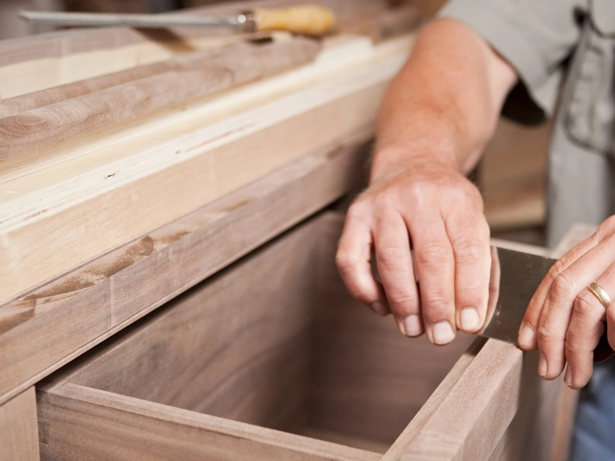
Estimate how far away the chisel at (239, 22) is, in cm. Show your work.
Endpoints: (26, 20), (337, 20)
True size ~ 36.2 cm
Size in the image = 337 - 26 = 311 px
Focal length ~ 800 px
Distance from the camera = focal length * true size / size in the image = 800 * 36.2 / 311 = 93.1 cm
